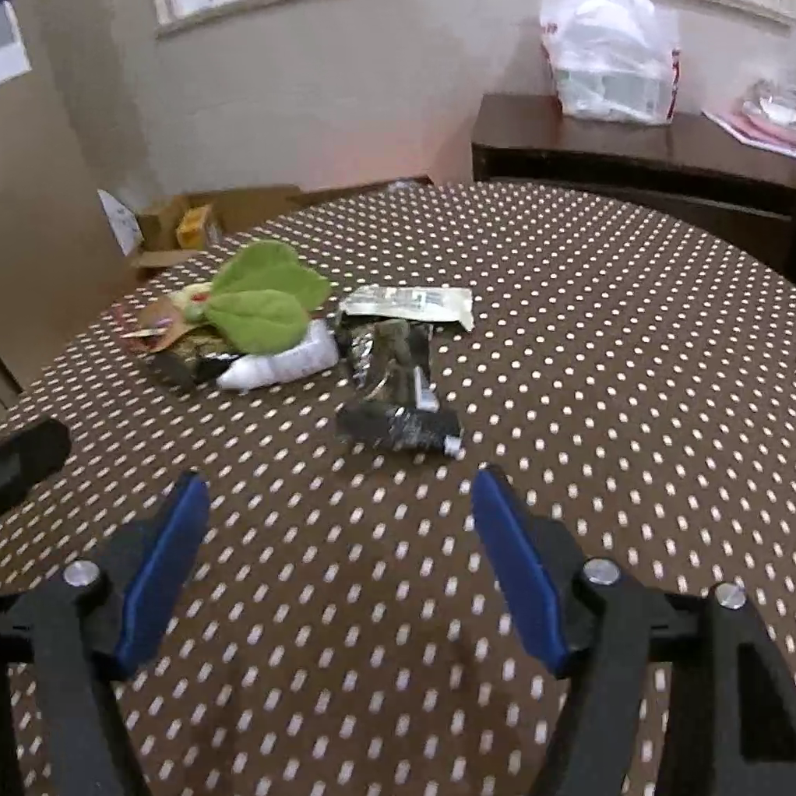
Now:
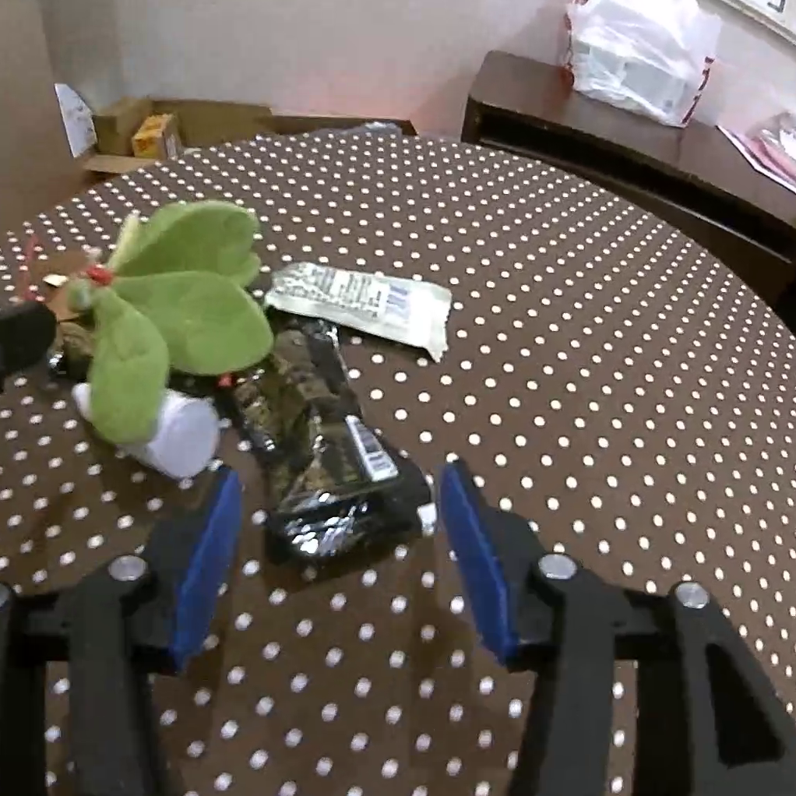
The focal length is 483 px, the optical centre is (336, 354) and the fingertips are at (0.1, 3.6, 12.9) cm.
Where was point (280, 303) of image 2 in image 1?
[350, 308]
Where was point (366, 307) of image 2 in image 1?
[412, 303]
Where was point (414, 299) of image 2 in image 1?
[446, 297]
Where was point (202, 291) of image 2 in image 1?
[277, 305]
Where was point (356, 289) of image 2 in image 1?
[402, 295]
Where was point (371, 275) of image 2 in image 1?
[412, 287]
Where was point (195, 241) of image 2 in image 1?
[263, 268]
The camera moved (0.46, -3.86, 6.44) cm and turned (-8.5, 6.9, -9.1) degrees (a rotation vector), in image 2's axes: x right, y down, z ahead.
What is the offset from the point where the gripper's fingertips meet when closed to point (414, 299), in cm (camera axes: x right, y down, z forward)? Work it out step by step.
Match in image 1: (446, 297)
Lens distortion: small
Without the rotation = (446, 297) rotated by (8.5, -6.9, 9.1) degrees = (402, 239)
Shift in y = 239 - 299 = -60 px
Pixels from centre = 239 - 354 = -115 px
Depth = (focal length * move down - pixels from centre * move ahead) / shift = (483 * (-3.86) - (-115) * 6.44) / (-60) = (-1864.38 - (-740.6)) / (-60) = -1123.78 / (-60) = 18.7 cm
Right of the camera = (x - centre x) * depth / focal length = (414 - 336) * 18.7 / 483 = 3.0 cm
Down from the camera = (y - centre y) * depth / focal length = (299 - 354) * 18.7 / 483 = -2.1 cm
Offset = (right, down, depth) - fingertips = (3.0, -2.1, 18.7) - (0.1, 3.6, 12.9) = (2.9, -5.7, 5.8) cm
Is that point where the fingertips would close? no
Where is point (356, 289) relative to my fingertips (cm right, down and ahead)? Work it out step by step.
Match in image 1: (402, 295)
Lens distortion: small
Without the rotation = (402, 295) rotated by (8.5, -6.9, 9.1) degrees = (359, 229)
Shift in y = 229 - 289 = -60 px
Pixels from centre = 229 - 354 = -125 px
Depth = (focal length * move down - pixels from centre * move ahead) / shift = (483 * (-3.86) - (-125) * 6.44) / (-60) = (-1864.38 - (-805)) / (-60) = -1059.38 / (-60) = 17.7 cm
Right of the camera = (x - centre x) * depth / focal length = (356 - 336) * 17.7 / 483 = 0.7 cm
Down from the camera = (y - centre y) * depth / focal length = (289 - 354) * 17.7 / 483 = -2.4 cm
Offset = (right, down, depth) - fingertips = (0.7, -2.4, 17.7) - (0.1, 3.6, 12.9) = (0.6, -6.0, 4.8) cm
Is that point where the fingertips would close? no
